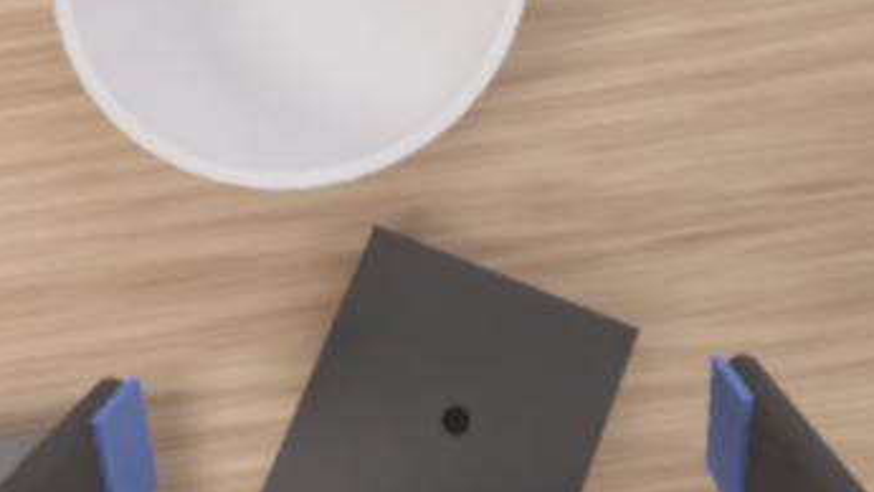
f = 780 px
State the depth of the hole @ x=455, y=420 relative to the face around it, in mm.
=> 5
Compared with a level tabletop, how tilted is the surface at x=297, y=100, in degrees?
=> 0
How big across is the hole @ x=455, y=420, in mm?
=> 6
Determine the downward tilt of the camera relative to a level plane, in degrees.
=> 80
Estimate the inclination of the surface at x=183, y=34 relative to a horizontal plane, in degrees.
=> 26
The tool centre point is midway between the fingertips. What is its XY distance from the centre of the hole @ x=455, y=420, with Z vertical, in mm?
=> 5
